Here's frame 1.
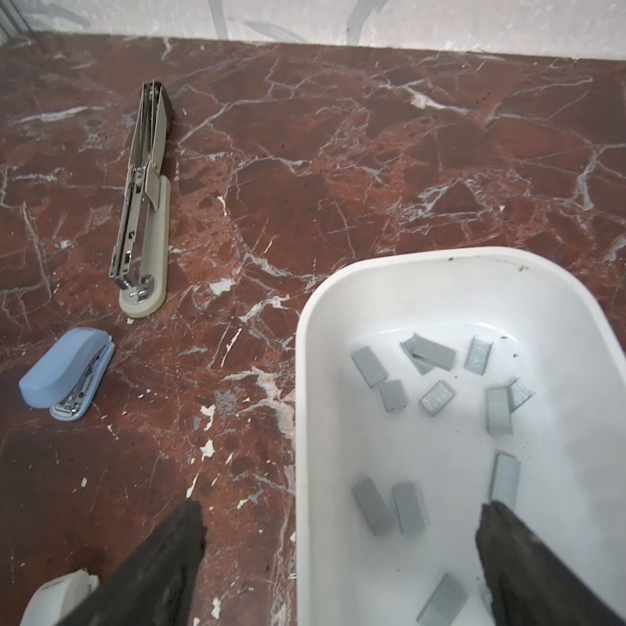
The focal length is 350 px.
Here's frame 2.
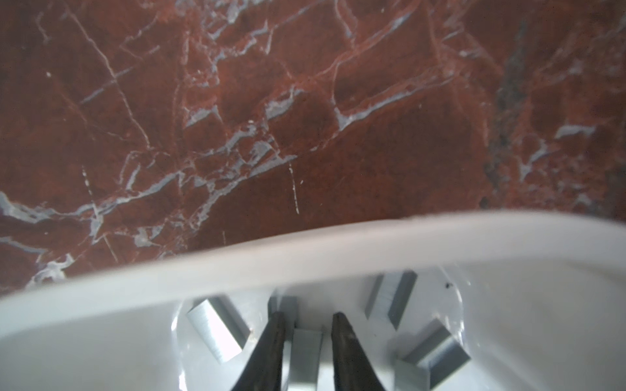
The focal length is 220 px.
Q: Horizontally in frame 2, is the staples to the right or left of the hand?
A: Left.
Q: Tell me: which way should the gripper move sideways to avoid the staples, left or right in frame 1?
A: Left.
